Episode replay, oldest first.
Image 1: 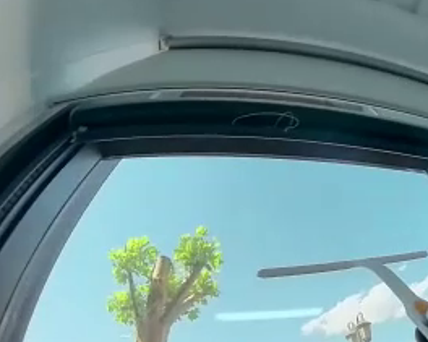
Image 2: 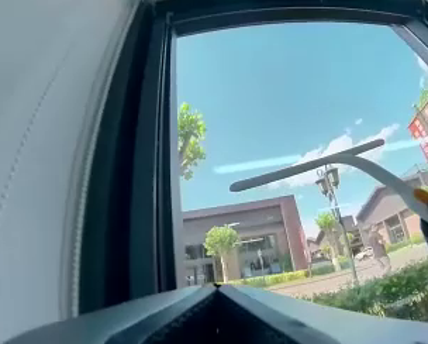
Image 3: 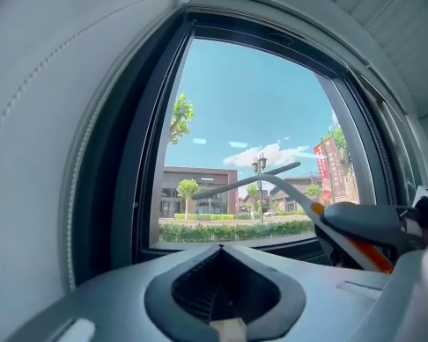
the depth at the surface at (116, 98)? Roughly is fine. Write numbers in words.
Fifteen centimetres
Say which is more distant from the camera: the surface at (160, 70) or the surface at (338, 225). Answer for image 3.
The surface at (160, 70)
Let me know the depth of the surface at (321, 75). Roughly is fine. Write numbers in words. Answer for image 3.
Forty-five centimetres
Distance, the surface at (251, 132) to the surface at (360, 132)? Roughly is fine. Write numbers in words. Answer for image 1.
Twenty centimetres
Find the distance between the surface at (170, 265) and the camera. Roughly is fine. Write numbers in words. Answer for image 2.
Twenty centimetres
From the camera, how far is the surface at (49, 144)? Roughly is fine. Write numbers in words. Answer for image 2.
Fifteen centimetres
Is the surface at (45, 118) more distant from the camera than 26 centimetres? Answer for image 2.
No
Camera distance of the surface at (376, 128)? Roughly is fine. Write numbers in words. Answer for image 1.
Forty-one centimetres
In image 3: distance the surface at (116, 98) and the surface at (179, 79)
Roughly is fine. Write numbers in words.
Sixteen centimetres
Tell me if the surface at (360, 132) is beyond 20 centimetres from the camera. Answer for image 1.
Yes
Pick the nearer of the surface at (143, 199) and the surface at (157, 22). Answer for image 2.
The surface at (143, 199)
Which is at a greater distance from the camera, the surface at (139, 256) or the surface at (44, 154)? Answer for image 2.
The surface at (139, 256)
